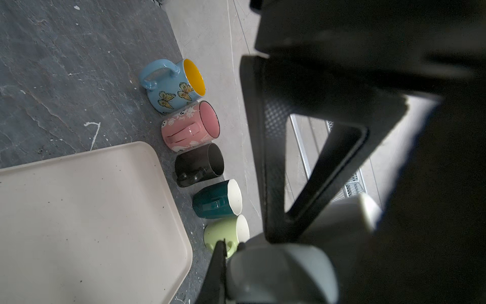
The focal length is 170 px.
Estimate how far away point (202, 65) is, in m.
0.63
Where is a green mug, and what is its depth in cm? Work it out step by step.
Location: (230, 229)
Edges: (204, 243), (249, 232)
Size in pixels = √((249 - 204)² + (243 - 232)²) = 46 px
Actual size ≈ 12.0 cm
Distance = focal length · actual size / size in pixels = 170 · 12.0 / 46 = 44.3 cm
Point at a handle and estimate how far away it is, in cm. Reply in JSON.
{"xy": [193, 129], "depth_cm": 36.2}
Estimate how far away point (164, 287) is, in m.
0.31
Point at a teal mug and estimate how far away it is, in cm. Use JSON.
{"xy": [216, 202], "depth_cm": 39.4}
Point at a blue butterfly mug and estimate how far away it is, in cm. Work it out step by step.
Location: (173, 82)
Edges: (147, 95), (197, 68)
Size in pixels = √((197 - 147)² + (95 - 68)²) = 57 px
Actual size ≈ 13.1 cm
Distance = focal length · actual size / size in pixels = 170 · 13.1 / 57 = 39.1 cm
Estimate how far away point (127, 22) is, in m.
0.41
